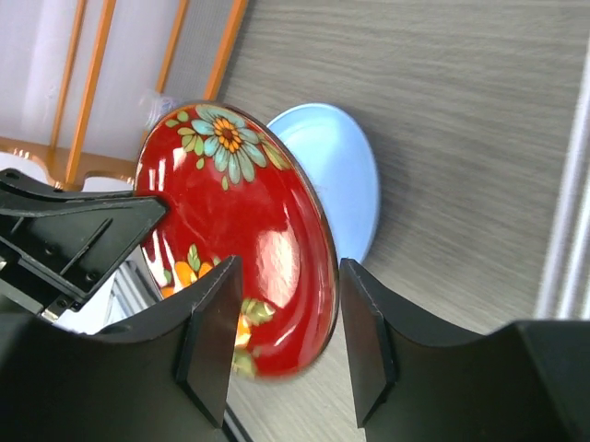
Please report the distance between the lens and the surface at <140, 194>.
Close to 9 inches.
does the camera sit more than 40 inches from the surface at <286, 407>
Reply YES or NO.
NO.
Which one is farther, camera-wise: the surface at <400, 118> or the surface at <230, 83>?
My answer is the surface at <230, 83>.
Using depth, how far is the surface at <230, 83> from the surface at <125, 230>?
~13 inches
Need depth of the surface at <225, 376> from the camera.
Estimated at 5 inches.
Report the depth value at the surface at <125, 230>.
9 inches or so.
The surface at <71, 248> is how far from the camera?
About 9 inches.
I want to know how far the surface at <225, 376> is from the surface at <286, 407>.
Roughly 12 inches.
